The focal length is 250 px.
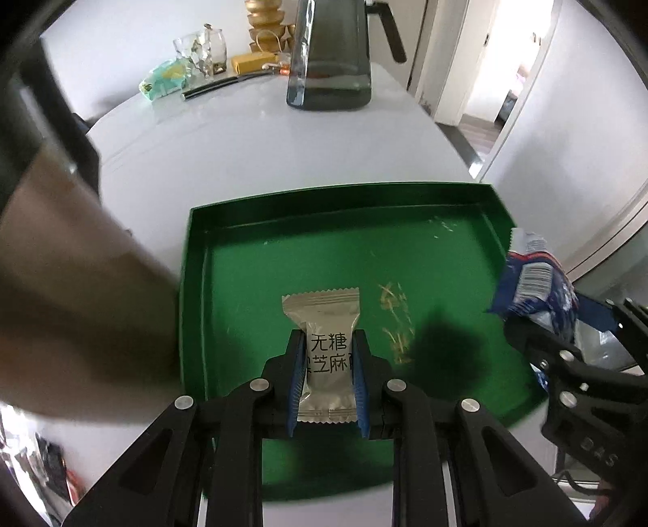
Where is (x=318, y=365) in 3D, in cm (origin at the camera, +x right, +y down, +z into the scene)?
(-0.3, 4.3, 11.1)

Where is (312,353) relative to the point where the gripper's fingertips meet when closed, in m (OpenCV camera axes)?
(-0.006, 0.003, -0.017)

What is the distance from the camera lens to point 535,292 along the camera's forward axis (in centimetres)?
9.7

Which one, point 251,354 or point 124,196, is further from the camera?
point 124,196

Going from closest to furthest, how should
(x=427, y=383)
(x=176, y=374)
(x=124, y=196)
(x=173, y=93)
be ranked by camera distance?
(x=176, y=374) < (x=427, y=383) < (x=124, y=196) < (x=173, y=93)

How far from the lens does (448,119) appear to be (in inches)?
67.72

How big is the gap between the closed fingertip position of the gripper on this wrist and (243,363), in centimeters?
7.5

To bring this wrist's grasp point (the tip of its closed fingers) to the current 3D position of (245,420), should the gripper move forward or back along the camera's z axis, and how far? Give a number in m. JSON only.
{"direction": "back", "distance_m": 0.074}

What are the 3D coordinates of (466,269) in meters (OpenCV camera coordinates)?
(0.131, -0.003, 0.205)

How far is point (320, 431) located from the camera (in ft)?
0.480

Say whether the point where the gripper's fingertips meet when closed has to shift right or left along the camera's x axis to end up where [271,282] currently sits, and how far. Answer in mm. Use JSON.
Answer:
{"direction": "left", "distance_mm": 42}

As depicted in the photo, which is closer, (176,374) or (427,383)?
(176,374)

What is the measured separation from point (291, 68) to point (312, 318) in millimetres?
344

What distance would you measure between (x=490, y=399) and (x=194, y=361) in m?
0.232

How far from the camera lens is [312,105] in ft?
0.999

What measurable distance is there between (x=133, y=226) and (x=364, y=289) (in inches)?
10.16

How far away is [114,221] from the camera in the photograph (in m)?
0.101

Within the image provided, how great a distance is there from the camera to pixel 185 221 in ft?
0.726

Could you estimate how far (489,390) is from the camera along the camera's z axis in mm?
157

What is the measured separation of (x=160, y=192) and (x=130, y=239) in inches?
6.45

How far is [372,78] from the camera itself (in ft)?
1.329

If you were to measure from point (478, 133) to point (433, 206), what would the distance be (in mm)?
2372

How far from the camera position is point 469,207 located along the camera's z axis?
0.237 metres

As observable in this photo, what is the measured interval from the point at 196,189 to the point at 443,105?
87.41 inches

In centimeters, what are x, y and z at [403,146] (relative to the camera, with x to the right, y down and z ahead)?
(10.3, -16.6, 28.7)

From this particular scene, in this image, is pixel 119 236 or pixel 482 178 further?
pixel 482 178

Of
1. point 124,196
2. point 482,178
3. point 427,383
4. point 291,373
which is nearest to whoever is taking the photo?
point 291,373
